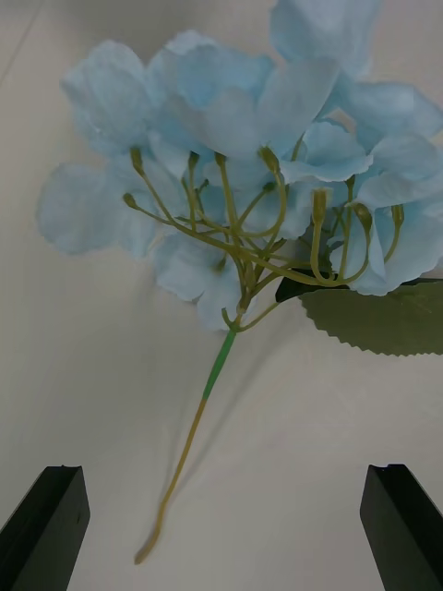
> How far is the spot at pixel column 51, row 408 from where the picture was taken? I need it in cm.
The camera is 23.5 cm from the spot at pixel column 51, row 408.
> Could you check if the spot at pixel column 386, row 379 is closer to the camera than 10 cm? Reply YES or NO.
NO
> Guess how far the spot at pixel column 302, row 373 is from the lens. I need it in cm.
Roughly 20.3 cm from the viewpoint.
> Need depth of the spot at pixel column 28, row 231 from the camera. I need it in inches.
Looks like 8.3 in.
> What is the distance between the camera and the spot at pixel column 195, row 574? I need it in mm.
Depth: 244 mm.
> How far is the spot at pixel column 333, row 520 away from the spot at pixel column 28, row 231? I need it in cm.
25.3 cm or so.
